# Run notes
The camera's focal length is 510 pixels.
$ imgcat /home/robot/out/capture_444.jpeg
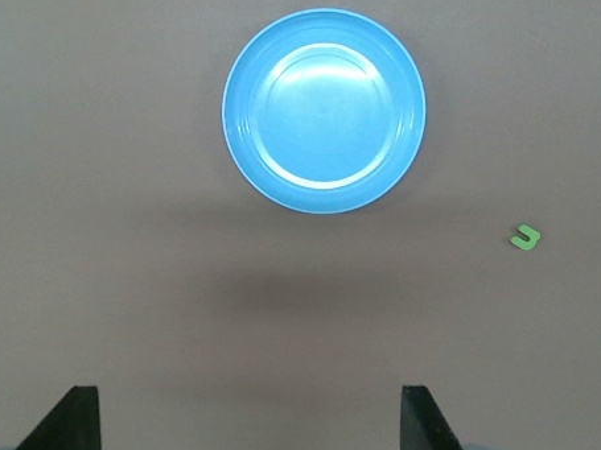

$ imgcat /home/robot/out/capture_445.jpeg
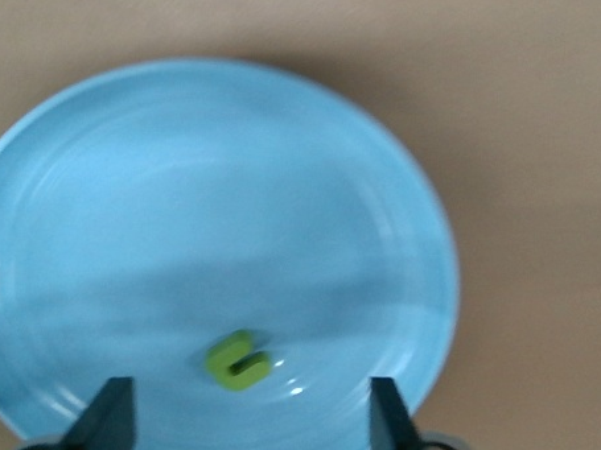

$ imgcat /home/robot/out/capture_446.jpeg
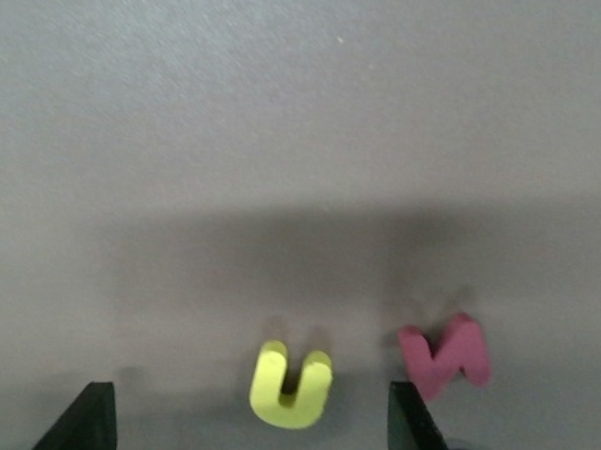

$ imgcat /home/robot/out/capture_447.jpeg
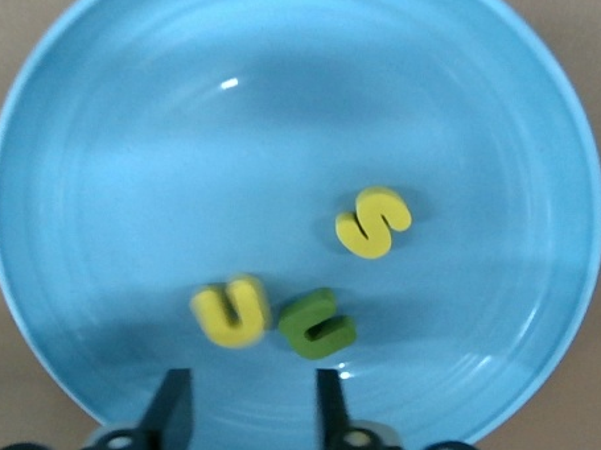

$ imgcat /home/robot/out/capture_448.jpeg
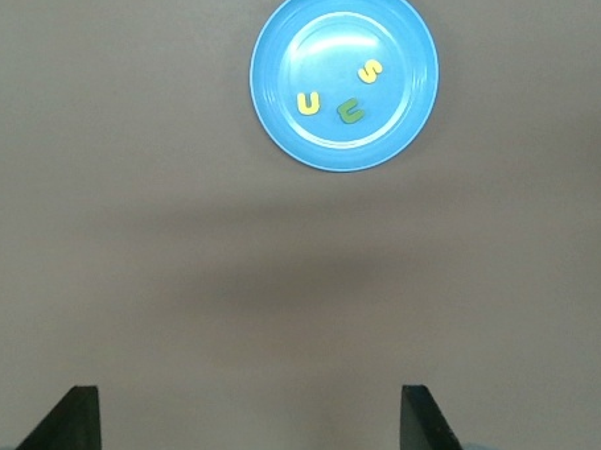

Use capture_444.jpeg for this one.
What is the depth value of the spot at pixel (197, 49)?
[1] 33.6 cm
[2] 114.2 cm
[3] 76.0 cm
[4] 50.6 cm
[4] 50.6 cm
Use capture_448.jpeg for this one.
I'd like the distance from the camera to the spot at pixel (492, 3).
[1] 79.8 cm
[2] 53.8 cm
[2] 53.8 cm
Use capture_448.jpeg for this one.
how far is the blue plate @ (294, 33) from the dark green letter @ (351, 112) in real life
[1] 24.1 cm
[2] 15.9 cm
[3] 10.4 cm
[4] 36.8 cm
[3] 10.4 cm
